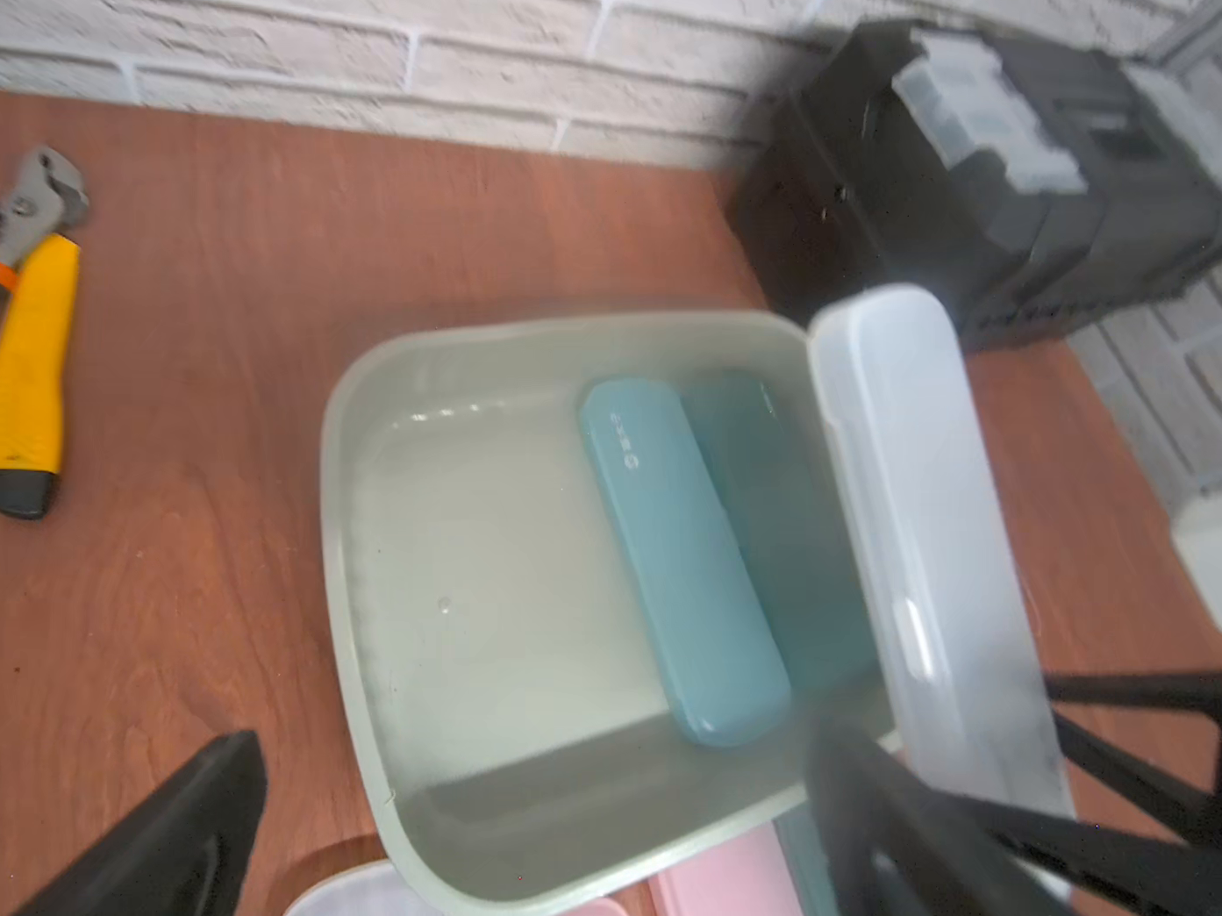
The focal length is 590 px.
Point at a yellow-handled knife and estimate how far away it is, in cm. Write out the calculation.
Location: (22, 367)
Opposite edges: (3, 512), (61, 235)
Apparent size = √((61 − 3)² + (512 − 235)²) = 283 px
True size ≈ 15.5 cm
Distance from the camera = focal length × true size / apparent size = 590 × 15.5 / 283 = 32.3 cm
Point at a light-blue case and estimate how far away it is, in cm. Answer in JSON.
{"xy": [678, 547], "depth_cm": 36.5}
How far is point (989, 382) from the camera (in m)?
0.569
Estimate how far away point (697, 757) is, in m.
0.324
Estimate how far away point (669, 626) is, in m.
0.342
